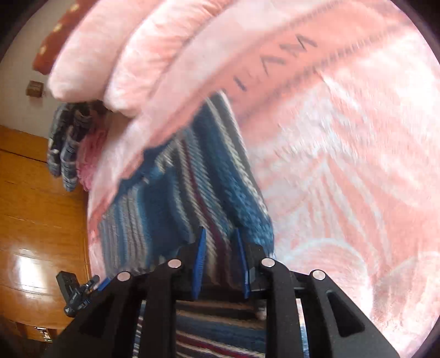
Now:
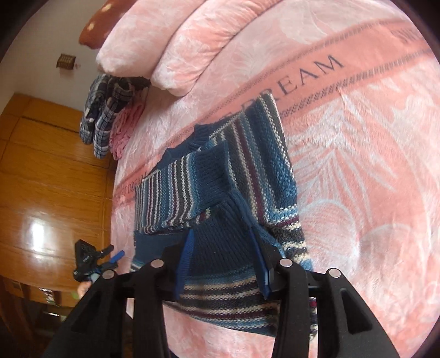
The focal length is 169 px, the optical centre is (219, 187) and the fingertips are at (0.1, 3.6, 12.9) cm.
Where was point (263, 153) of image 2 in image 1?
[214, 180]
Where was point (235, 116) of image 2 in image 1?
[180, 130]
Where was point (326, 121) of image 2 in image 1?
[307, 116]
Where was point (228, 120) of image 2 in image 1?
[174, 137]
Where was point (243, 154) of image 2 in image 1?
[191, 183]
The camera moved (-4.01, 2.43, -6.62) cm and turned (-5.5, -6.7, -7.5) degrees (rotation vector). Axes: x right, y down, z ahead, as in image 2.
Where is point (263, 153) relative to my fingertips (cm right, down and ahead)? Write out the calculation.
In image 1: (214, 180)
Lens distortion: too large to triangulate
Estimated depth ≈ 20.3 cm
Right of the camera ≈ 5.5 cm
Down from the camera ≈ -4.2 cm
Offset = (right, down, depth) - fingertips = (5.5, -4.2, 20.3) - (0.1, 3.6, 12.9) = (5.4, -7.8, 7.4) cm
Between the fingers? no
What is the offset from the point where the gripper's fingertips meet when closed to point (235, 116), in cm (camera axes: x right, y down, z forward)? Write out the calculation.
In image 1: (180, 130)
Lens distortion: small
Corrected for the turn = (180, 130) rotated by (5.5, 6.7, 7.5) degrees = (208, 109)
Parallax in x = 208 - 235 = -27 px
Pixels from centre = 208 - 219 = -11 px
Depth = (focal length · move right - pixels from centre · move ahead) / parallax = (169 · (-4.01) - (-11) · (-6.62)) / (-27) = (-677.69 - 72.82) / (-27) = -750.51 / (-27) = 27.8 cm
Right of the camera ≈ 2.7 cm
Down from the camera ≈ -12.5 cm
Offset = (right, down, depth) - fingertips = (2.7, -12.5, 27.8) - (0.1, 3.6, 12.9) = (2.6, -16.1, 14.9) cm
Between the fingers? no
